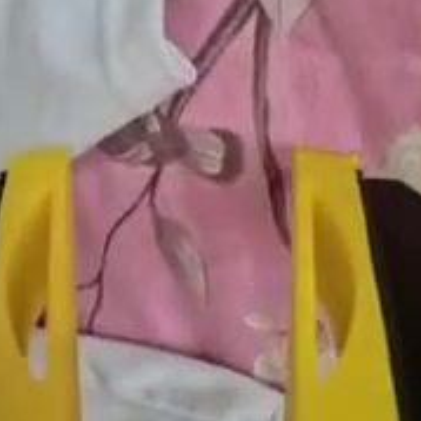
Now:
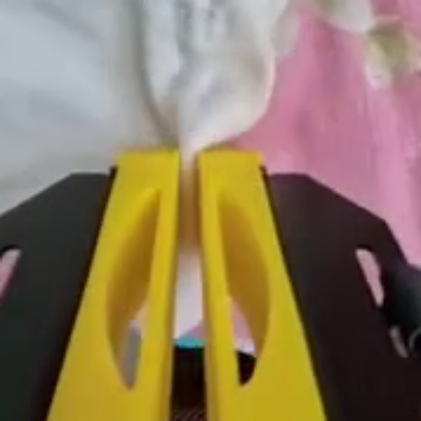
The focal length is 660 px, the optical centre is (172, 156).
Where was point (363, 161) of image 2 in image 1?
out of view
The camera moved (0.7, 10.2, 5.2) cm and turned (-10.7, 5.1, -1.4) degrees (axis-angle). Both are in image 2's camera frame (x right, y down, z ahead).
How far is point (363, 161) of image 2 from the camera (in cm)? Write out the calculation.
In image 1: out of view, so can't triangulate
Depth by eye ≈ 17.1 cm
